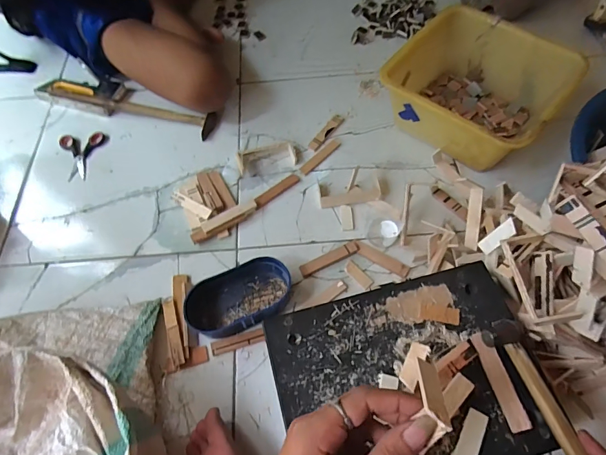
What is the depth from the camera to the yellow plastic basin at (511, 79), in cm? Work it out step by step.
Opposite edges: (402, 46), (545, 125)
Physical span across the view ≈ 29.7 cm
Apparent span = √((545 − 402)² + (125 − 46)²) = 163 px
Focal length ≈ 390 px
Depth = focal length × physical span / apparent span = 390 × 29.7 / 163 = 71.1 cm
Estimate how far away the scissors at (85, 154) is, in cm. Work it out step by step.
Opposite edges: (58, 141), (108, 140)
Physical span across the view ≈ 9.5 cm
Apparent span = √((108 − 58)² + (141 − 140)²) = 50 px
Depth = focal length × physical span / apparent span = 390 × 9.5 / 50 = 74.1 cm
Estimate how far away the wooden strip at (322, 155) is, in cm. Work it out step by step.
Opposite edges: (301, 173), (338, 140)
Physical span across the view ≈ 9.3 cm
Apparent span = √((338 − 301)² + (173 − 140)²) = 50 px
Depth = focal length × physical span / apparent span = 390 × 9.3 / 50 = 72.5 cm
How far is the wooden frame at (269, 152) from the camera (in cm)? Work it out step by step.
Opposite edges: (237, 163), (297, 152)
Physical span across the view ≈ 11.2 cm
Apparent span = √((297 − 237)² + (163 − 152)²) = 61 px
Depth = focal length × physical span / apparent span = 390 × 11.2 / 61 = 71.6 cm
